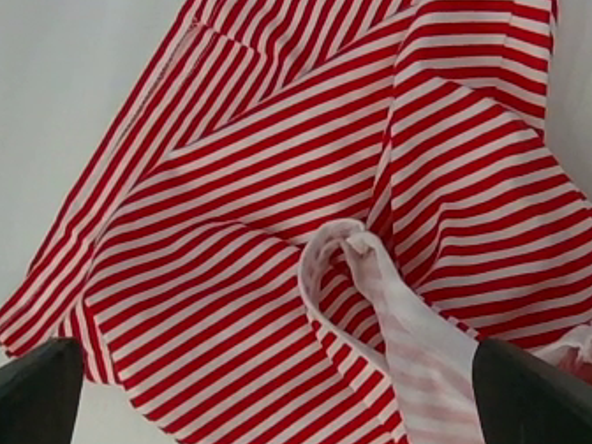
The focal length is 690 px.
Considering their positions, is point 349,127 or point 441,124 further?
point 349,127

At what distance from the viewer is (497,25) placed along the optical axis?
30.5cm

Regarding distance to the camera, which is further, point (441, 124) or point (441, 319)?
point (441, 124)

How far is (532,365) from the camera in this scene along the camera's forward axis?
123mm

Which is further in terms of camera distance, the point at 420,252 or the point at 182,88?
the point at 182,88

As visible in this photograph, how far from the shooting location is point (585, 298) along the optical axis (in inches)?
11.06

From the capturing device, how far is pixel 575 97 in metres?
0.32

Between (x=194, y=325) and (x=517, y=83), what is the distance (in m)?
0.18

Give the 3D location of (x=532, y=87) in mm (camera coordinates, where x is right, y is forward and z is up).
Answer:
(102, 304, 58)

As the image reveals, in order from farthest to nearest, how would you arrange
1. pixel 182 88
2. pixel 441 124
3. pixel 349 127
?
pixel 182 88
pixel 349 127
pixel 441 124

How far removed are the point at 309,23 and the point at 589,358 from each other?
21.9 centimetres

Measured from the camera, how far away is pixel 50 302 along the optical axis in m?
0.42

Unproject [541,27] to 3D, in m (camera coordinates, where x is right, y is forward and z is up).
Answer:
(0.104, 0.300, 0.082)

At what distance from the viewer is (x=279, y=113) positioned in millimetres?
345

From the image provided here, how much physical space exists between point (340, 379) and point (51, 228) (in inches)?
8.59

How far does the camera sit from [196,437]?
31.3 cm

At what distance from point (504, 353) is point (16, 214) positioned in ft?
1.26

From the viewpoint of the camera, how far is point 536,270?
0.947ft

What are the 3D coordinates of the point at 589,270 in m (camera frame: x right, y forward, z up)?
(0.120, 0.283, -0.020)

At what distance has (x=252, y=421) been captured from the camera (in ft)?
1.03

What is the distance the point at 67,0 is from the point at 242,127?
0.556ft

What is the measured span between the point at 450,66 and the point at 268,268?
12.6 cm

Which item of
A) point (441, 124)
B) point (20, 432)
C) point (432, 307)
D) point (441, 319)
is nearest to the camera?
point (20, 432)
